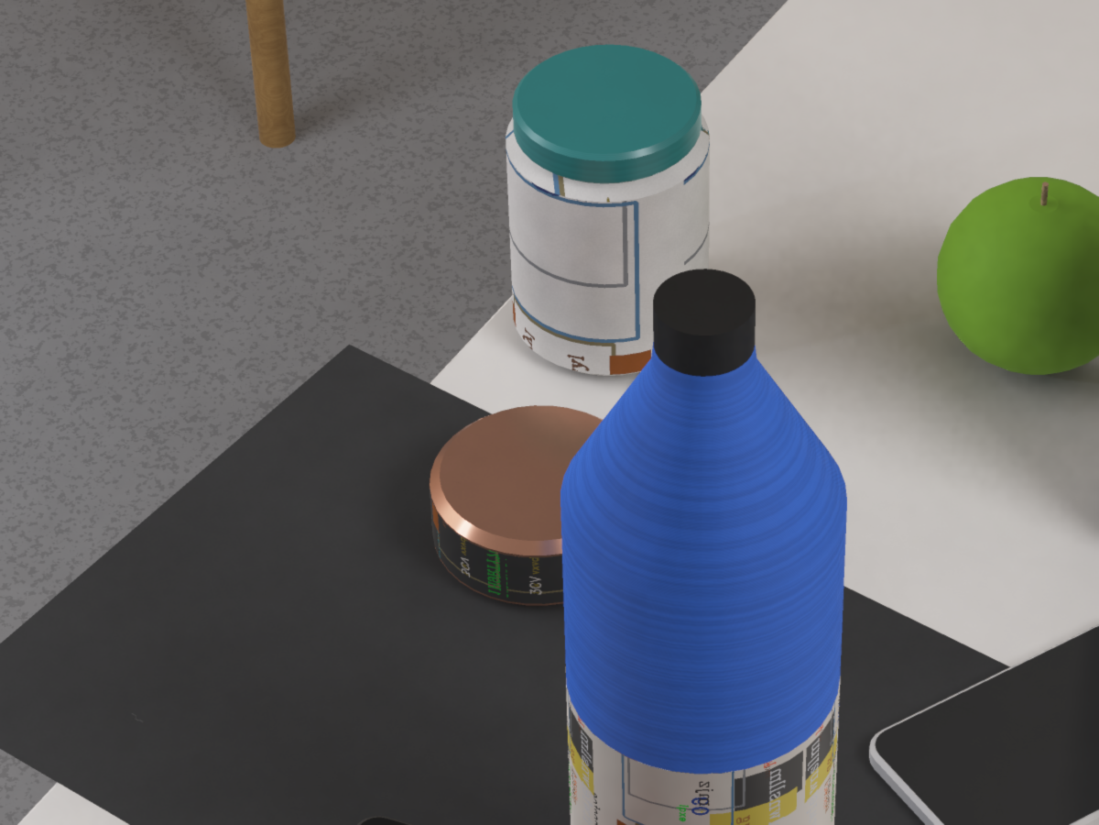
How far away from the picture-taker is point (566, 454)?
55.74 inches

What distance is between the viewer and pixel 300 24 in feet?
9.495

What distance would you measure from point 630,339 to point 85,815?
0.310 meters

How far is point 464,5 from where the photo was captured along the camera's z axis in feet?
9.536

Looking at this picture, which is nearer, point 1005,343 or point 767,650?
point 767,650

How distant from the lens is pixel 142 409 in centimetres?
255.9

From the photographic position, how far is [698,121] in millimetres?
1444

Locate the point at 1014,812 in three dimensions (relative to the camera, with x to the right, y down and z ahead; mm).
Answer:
(168, 144, 1309)

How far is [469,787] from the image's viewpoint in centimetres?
133.5

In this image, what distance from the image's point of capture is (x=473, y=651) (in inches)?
54.59

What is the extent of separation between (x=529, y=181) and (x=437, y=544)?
15.0 centimetres

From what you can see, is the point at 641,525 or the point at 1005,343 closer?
the point at 641,525

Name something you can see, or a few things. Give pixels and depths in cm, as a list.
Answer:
- bottle [703,586]: 107.7 cm

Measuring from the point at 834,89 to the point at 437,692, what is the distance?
1.340ft

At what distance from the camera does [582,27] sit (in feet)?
9.451

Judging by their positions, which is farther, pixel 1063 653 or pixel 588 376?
pixel 588 376

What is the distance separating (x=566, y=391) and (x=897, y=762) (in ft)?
0.812

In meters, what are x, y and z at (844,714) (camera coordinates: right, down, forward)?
(0.111, 0.113, 1.357)
